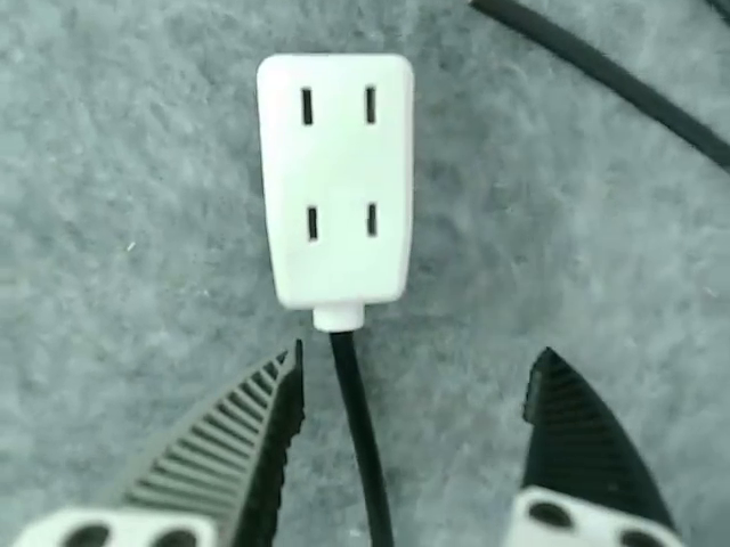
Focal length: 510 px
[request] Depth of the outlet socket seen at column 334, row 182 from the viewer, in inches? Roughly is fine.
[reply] That's 4 inches.
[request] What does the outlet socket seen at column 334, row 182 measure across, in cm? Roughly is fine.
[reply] Probably around 3 centimeters.
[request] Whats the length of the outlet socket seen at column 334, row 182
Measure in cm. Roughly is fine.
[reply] Roughly 6 centimeters at its longest.
